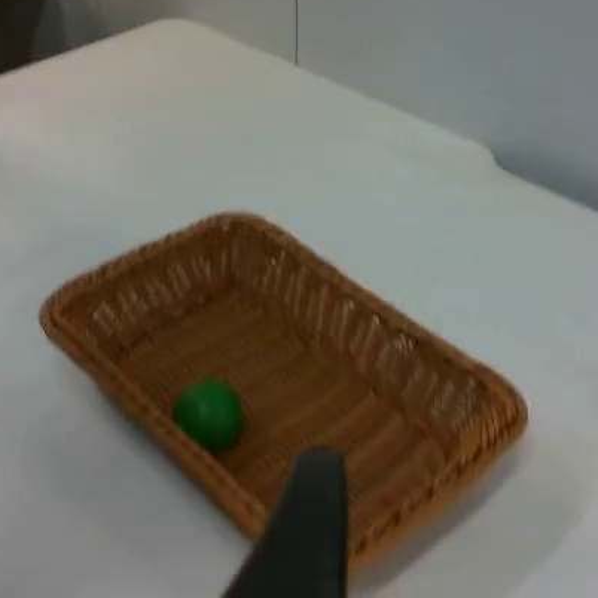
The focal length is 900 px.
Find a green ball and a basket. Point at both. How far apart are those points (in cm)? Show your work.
Green ball: pixel (206, 411), depth ≈ 55.8 cm
Basket: pixel (226, 299), depth ≈ 70.4 cm
Difference across the image ≈ 6.4 cm
Depth difference = 70.4 - 55.8 = 14.6 cm
Total distance = √(difference across the image² + depth difference²) = √(6.4² + 14.6²) = 15.9 cm
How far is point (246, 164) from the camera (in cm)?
89.1
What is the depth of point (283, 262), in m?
0.674
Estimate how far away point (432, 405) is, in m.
0.592
